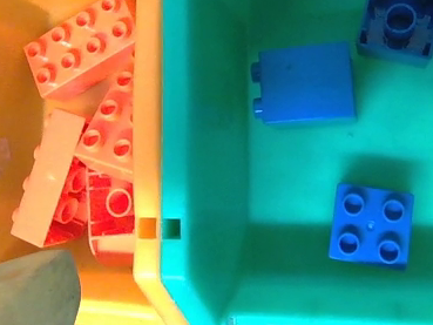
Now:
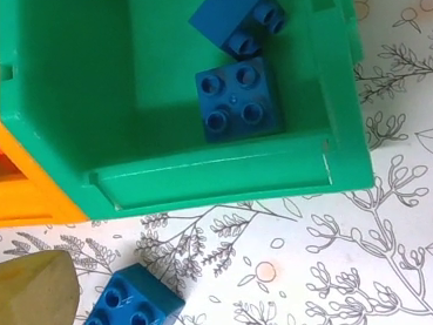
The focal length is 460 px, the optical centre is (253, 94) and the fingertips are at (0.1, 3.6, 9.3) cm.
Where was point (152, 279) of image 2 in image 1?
out of view
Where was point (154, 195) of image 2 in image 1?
out of view
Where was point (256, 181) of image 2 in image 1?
out of view
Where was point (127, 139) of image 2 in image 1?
[240, 254]
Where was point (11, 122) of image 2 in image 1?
[171, 281]
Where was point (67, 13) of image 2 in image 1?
[216, 144]
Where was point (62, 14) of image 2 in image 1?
[213, 147]
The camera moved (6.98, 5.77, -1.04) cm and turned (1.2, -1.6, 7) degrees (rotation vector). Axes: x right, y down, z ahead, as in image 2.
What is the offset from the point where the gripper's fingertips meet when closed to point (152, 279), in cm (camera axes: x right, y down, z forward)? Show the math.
In image 1: out of view, so can't triangulate
Depth ≈ 21.5 cm
Right of the camera = (x - centre x) · depth / focal length = (152 - 253) · 21.5 / 460 = -4.7 cm
Down from the camera = (y - centre y) · depth / focal length = (279 - 94) · 21.5 / 460 = 8.6 cm
Offset = (right, down, depth) - fingertips = (-4.7, 8.6, 21.5) - (0.1, 3.6, 9.3) = (-4.8, 5.0, 12.2) cm
Between the fingers? no
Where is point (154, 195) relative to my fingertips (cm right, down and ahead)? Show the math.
In image 1: out of view, so can't triangulate
Depth ≈ 18.3 cm
Right of the camera = (x - centre x) · depth / focal length = (154 - 253) · 18.3 / 460 = -3.9 cm
Down from the camera = (y - centre y) · depth / focal length = (195 - 94) · 18.3 / 460 = 4.0 cm
Offset = (right, down, depth) - fingertips = (-3.9, 4.0, 18.3) - (0.1, 3.6, 9.3) = (-4.0, 0.4, 9.0) cm
Between the fingers? no
